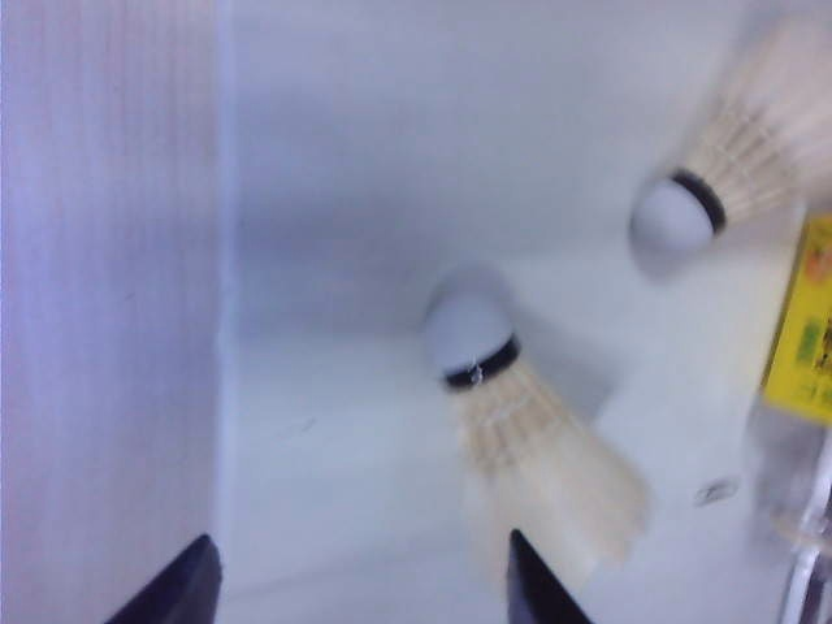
Operator: Compared with the jaws, is the yellow label on the left or the right?
Robot: Right
Operator: Compared with the jaws, is the shuttlecock at 761,152 on the left or the right?
Robot: Right
Operator: How far vertically does the shuttlecock at 761,152 sit from the gripper's forward line, in the gripper's own frame?
Robot: 23 mm up
Operator: How far does the hand have to reach forward to get level with the yellow label?
Robot: 141 mm
